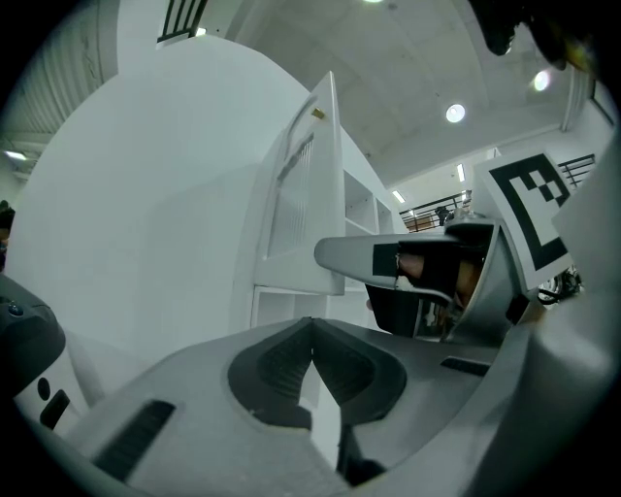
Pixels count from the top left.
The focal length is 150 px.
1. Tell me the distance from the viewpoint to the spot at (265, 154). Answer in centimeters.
Approximately 73.0 cm
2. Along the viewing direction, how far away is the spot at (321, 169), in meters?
Approximately 0.176 m
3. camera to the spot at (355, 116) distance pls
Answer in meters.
Approximately 3.619 m
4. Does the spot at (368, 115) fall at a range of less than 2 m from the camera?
No
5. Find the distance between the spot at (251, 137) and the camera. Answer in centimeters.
Approximately 70.4 cm
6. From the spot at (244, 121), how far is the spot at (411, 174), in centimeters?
Approximately 538.2 cm
